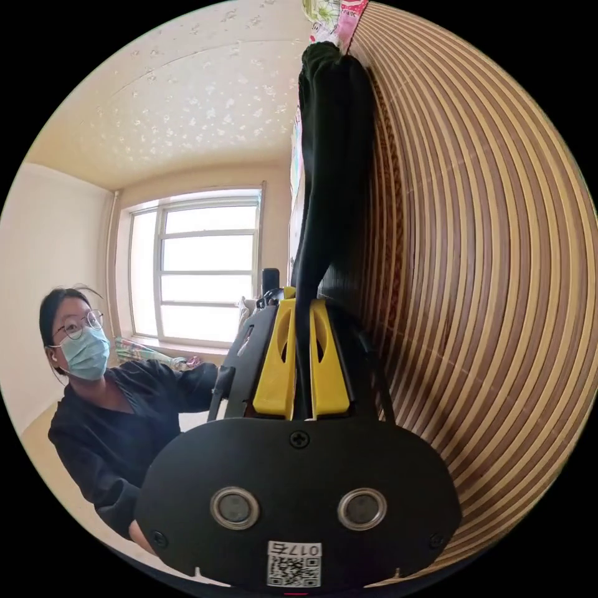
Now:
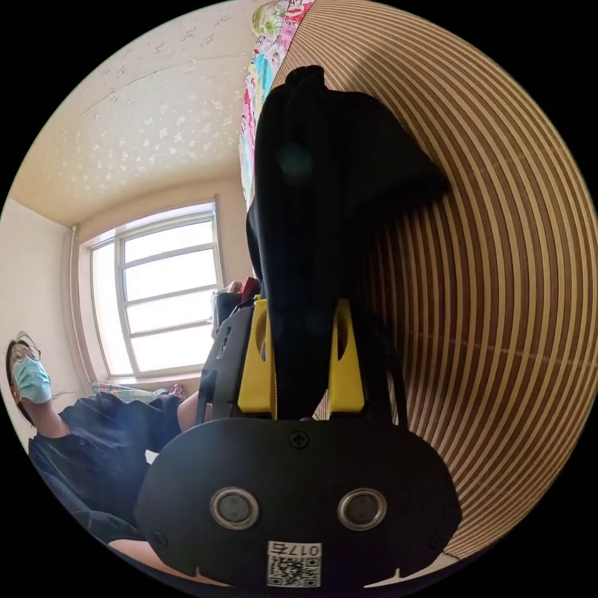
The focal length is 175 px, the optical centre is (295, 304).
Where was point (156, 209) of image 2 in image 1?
[201, 187]
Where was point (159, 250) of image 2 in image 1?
[200, 227]
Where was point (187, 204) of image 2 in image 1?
[233, 187]
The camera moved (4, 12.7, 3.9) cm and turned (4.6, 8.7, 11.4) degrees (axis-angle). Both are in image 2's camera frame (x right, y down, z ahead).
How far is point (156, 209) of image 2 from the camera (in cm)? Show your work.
In image 1: (201, 187)
Lens distortion: too large to triangulate
Depth ≈ 150.9 cm
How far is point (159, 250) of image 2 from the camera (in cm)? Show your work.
In image 1: (200, 227)
Lens distortion: too large to triangulate
Depth ≈ 178.6 cm
